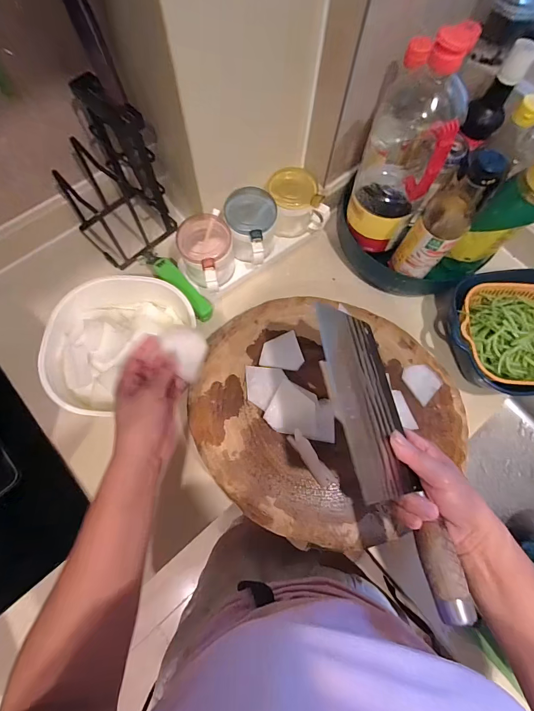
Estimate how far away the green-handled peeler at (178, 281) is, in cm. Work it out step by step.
Opposite edges: (147, 253), (211, 317)
Real size ≈ 15.6 cm
Apparent size = √((211 − 147)² + (317 − 253)²) = 91 px
Focal length ≈ 340 px
Distance from the camera = focal length × real size / apparent size = 340 × 15.6 / 91 = 58.3 cm
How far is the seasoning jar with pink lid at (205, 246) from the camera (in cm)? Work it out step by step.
Opposite edges: (211, 212), (211, 291)
Real size ≈ 12.9 cm
Apparent size = 291 − 212 = 79 px
Distance from the camera = focal length × real size / apparent size = 340 × 12.9 / 79 = 55.5 cm
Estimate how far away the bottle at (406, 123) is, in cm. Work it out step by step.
Opposite edges: (461, 21), (369, 253)
Real size ≈ 34.2 cm
Apparent size = √((461 − 369)² + (253 − 21)²) = 250 px
Distance from the camera = focal length × real size / apparent size = 340 × 34.2 / 250 = 46.5 cm
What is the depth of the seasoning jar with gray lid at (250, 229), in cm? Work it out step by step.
Opposite edges: (249, 186), (249, 262)
Real size ≈ 12.7 cm
Apparent size = 262 − 186 = 76 px
Distance from the camera = focal length × real size / apparent size = 340 × 12.7 / 76 = 56.8 cm
